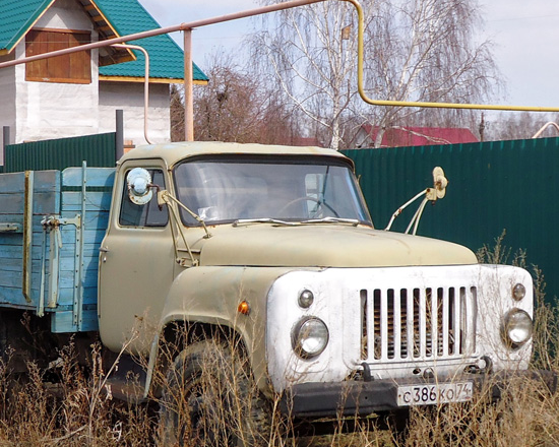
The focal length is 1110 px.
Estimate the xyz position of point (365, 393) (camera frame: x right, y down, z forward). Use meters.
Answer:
(0.42, 0.82, 5.42)

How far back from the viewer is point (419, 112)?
42.1 m

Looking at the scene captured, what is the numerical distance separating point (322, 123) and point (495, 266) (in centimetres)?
3015

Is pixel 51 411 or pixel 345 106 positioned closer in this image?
pixel 51 411

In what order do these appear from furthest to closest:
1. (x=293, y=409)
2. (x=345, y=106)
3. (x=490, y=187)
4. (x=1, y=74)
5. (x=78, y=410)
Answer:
(x=345, y=106)
(x=1, y=74)
(x=490, y=187)
(x=78, y=410)
(x=293, y=409)

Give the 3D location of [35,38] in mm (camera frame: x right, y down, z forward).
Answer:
(-5581, -4233, 24918)

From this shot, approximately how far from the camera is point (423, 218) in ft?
32.4

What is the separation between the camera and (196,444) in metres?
5.83

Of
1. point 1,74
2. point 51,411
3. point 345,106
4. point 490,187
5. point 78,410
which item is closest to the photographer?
point 78,410

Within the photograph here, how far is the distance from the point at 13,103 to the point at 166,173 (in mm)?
18851

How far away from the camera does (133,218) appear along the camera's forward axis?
279 inches

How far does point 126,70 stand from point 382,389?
2309 cm

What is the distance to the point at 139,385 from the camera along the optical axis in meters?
6.38

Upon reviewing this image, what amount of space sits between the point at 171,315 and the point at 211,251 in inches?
18.5

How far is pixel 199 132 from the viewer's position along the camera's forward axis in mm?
41560

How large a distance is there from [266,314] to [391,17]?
103 feet

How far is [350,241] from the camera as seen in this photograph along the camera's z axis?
5.93m

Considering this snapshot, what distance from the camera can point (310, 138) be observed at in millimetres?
44979

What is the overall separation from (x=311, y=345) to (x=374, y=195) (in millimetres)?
4950

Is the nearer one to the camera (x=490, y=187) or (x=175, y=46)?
(x=490, y=187)

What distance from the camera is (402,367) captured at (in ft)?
18.7

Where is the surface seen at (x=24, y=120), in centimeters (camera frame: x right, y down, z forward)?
(-575, -233, 2472)
